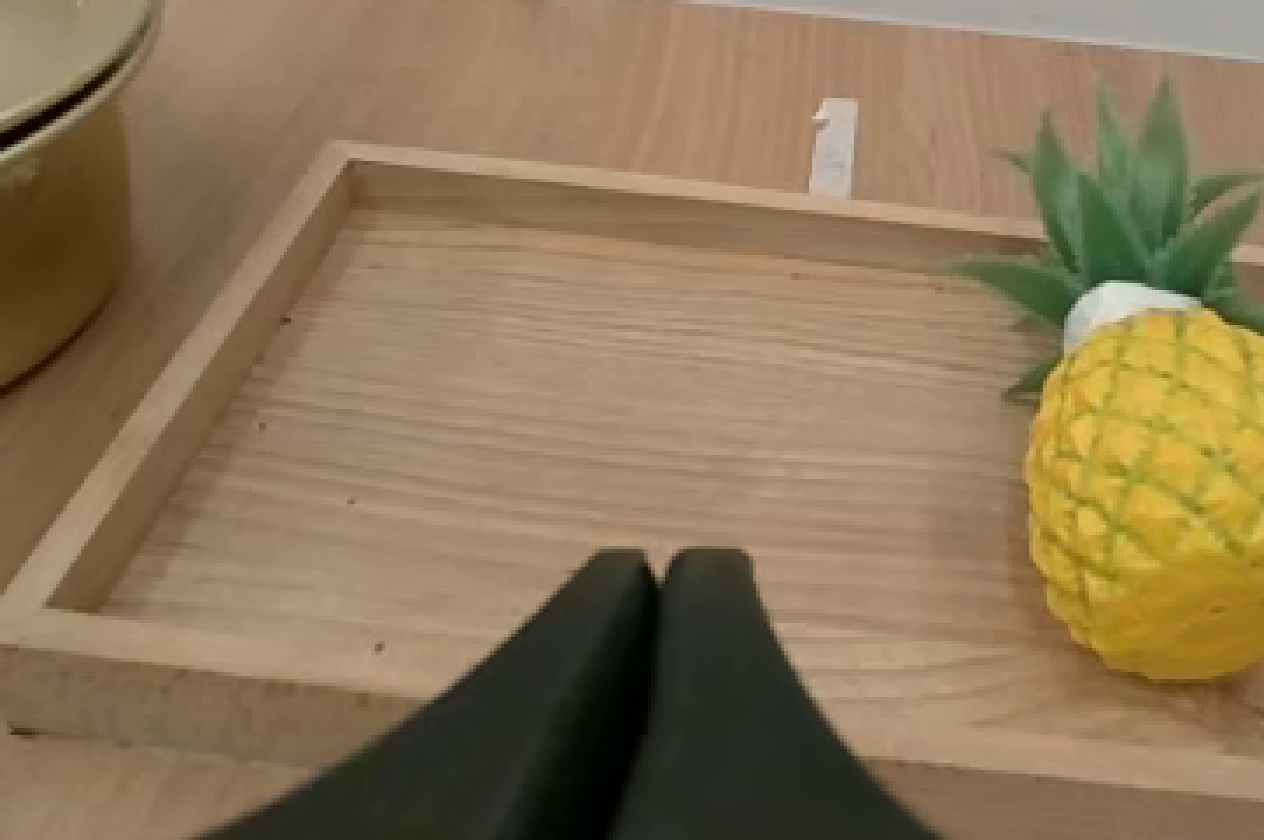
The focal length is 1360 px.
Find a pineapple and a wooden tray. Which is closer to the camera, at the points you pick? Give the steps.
Pineapple: pixel (1188, 477), depth: about 22.2 cm
Wooden tray: pixel (474, 372), depth: about 30.6 cm
Comparison: 22.2 < 30.6
Closer to the camera: pineapple
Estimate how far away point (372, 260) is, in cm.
33.4
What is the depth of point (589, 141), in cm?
40.5
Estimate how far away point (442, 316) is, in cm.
32.1
